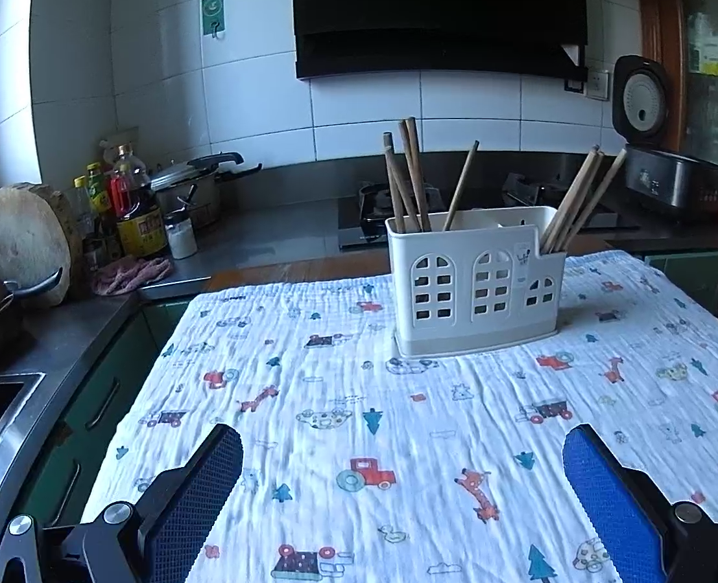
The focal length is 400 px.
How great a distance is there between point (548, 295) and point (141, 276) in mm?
750

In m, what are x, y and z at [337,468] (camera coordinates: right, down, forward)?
(-0.020, 0.142, 0.301)

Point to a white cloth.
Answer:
(399,480)

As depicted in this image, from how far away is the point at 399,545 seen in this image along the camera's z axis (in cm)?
23.3

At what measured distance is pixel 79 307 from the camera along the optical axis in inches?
27.77

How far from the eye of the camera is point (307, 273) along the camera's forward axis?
67.8 centimetres

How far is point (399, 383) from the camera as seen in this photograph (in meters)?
0.393

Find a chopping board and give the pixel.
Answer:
[26,240]

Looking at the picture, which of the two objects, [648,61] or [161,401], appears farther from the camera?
[648,61]

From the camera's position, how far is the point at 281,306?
574 millimetres

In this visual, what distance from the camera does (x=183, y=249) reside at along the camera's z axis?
86.6cm

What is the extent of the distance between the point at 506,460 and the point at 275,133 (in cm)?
111.6

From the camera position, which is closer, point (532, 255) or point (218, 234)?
point (532, 255)

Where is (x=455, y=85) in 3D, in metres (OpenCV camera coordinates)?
(0.278, -0.638, 1.085)

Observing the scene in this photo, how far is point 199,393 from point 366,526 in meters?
0.249

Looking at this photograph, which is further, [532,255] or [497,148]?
[497,148]

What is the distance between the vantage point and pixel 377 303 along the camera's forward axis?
1.808 ft

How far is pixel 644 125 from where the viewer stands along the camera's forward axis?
3.190 feet

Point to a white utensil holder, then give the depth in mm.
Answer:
(476, 285), 392 mm

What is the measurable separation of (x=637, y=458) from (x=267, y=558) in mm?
303
